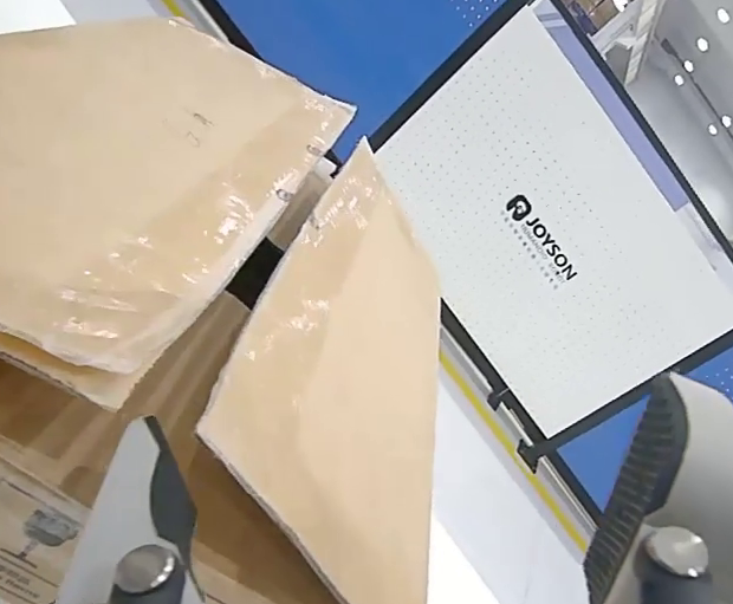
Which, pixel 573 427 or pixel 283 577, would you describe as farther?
pixel 573 427

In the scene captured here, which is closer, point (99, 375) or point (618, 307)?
point (99, 375)

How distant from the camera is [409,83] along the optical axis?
100.03 inches

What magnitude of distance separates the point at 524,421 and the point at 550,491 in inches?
13.33

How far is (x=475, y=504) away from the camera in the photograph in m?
1.878

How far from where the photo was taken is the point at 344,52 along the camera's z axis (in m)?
2.605

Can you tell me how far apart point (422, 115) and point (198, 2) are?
1.169 m

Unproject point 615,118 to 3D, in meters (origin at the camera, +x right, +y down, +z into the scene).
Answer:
(0.980, -0.721, 2.290)

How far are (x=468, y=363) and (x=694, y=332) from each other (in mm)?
995

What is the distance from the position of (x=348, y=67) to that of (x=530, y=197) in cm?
97.5

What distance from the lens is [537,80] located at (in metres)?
2.362

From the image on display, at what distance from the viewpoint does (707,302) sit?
227.5 cm

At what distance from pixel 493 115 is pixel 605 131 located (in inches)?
18.40

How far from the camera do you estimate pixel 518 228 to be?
2491mm

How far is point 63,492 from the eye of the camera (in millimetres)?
140

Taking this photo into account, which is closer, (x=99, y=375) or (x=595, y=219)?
(x=99, y=375)

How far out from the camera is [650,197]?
90.33 inches

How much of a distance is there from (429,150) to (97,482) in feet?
8.335

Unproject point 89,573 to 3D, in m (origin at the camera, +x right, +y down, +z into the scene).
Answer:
(-0.043, 0.042, 0.087)

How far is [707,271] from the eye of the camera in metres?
2.261

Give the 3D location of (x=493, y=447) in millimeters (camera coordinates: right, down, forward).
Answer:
(493, 617, 2256)
